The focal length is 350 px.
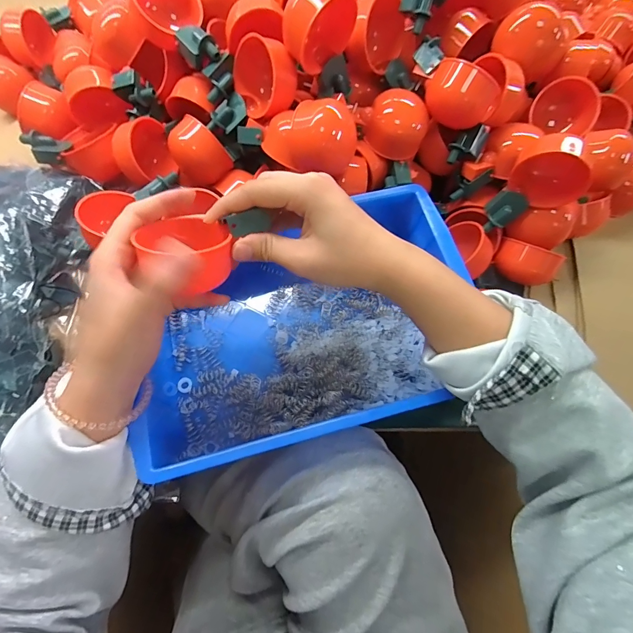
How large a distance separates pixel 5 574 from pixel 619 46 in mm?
863

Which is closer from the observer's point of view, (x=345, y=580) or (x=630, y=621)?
(x=630, y=621)

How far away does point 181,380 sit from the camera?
1.128 feet

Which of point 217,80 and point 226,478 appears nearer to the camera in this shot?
point 217,80

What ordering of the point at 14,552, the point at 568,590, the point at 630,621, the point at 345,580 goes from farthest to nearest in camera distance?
1. the point at 345,580
2. the point at 14,552
3. the point at 568,590
4. the point at 630,621

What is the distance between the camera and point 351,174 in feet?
1.131

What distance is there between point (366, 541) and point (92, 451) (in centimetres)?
20.7

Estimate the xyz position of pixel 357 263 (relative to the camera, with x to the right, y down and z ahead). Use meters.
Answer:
(0.027, -0.034, 0.229)

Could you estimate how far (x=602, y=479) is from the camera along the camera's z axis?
20.6 cm

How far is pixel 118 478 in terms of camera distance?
247 mm

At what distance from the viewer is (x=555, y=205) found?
1.095ft

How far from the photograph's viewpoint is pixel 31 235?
33.2 cm

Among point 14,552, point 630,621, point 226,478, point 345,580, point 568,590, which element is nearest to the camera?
point 630,621

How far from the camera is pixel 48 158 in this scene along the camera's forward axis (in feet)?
1.235

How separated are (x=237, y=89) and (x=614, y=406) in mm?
405

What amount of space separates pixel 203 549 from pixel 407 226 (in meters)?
0.476

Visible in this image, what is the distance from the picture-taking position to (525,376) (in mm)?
210

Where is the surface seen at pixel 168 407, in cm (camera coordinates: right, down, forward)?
(-13.6, 8.3, 32.1)

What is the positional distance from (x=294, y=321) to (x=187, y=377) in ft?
0.394

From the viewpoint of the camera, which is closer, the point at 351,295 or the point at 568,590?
the point at 568,590

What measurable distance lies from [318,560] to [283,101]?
1.301 feet

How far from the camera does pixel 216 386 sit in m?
0.340

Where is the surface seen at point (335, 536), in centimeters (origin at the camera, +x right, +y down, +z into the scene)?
(1.5, 17.0, 27.0)
